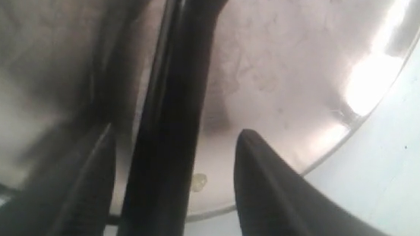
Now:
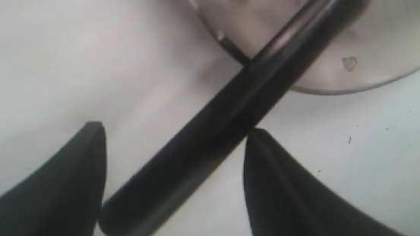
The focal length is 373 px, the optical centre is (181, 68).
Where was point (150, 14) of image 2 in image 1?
out of view
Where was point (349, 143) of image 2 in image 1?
out of view
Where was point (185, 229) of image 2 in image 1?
out of view
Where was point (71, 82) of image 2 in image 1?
out of view
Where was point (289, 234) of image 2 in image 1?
on the gripper
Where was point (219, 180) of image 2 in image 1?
out of view
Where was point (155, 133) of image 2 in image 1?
out of view
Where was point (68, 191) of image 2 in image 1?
on the gripper
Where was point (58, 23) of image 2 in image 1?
out of view
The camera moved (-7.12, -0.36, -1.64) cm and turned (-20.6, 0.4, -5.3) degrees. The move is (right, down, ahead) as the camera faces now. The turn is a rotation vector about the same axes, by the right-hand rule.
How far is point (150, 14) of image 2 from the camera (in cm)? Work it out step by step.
In image 1: out of view, so can't triangulate
Estimated depth ~ 12.0 cm
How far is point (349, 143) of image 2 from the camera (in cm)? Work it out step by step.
In image 1: out of view, so can't triangulate
Estimated depth ~ 23.2 cm
